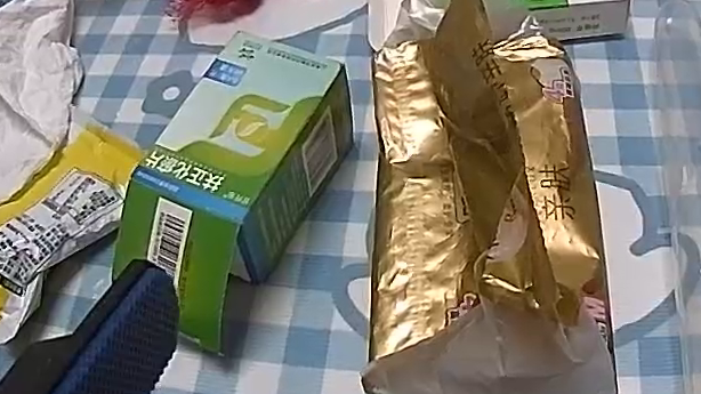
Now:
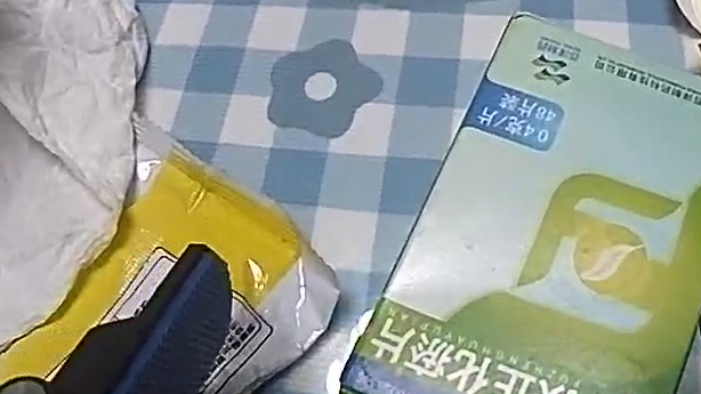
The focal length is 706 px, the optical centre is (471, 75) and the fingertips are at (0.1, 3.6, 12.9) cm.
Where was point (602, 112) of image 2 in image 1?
[264, 70]
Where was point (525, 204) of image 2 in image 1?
[220, 107]
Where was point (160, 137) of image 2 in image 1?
[84, 117]
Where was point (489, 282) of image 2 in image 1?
[198, 137]
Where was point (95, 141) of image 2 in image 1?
[48, 116]
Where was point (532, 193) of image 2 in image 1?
[224, 103]
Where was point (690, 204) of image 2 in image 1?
[293, 107]
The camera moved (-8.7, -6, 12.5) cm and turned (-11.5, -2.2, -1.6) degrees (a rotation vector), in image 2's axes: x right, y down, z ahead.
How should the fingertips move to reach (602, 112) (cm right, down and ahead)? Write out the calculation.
Same point in image 1: (264, 70)
Lens distortion: small
Corrected for the turn = (264, 70) rotated by (11.5, 2.2, 1.6) degrees = (291, -79)
Disparity in x = 291 - 602 = -311 px
Pixels from centre = 291 - 471 = -180 px
Depth = (focal length * move right - pixels from centre * move ahead) / disparity = (706 * (-8.7) - (-180) * 12.5) / (-311) = (-6142.2 - (-2250)) / (-311) = -3892.2 / (-311) = 12.5 cm
Right of the camera = (x - centre x) * depth / focal length = (602 - 471) * 12.5 / 706 = 2.3 cm
Down from the camera = (y - centre y) * depth / focal length = (112 - 75) * 12.5 / 706 = 0.7 cm
From the fingertips = (right, down, depth) - fingertips = (2.3, 0.7, 12.5) - (0.1, 3.6, 12.9) = (2.2, -2.9, -0.4) cm
Would closing now pinch that exact spot? no
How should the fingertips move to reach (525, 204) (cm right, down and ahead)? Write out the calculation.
Same point in image 1: (220, 107)
Lens distortion: too large to triangulate
Depth ~ 11.1 cm
Right of the camera = (x - centre x) * depth / focal length = (525 - 471) * 11.1 / 706 = 0.8 cm
Down from the camera = (y - centre y) * depth / focal length = (204 - 75) * 11.1 / 706 = 2.0 cm
From the fingertips = (right, down, depth) - fingertips = (0.8, 2.0, 11.1) - (0.1, 3.6, 12.9) = (0.7, -1.6, -1.8) cm
Would closing now pinch that exact spot? no
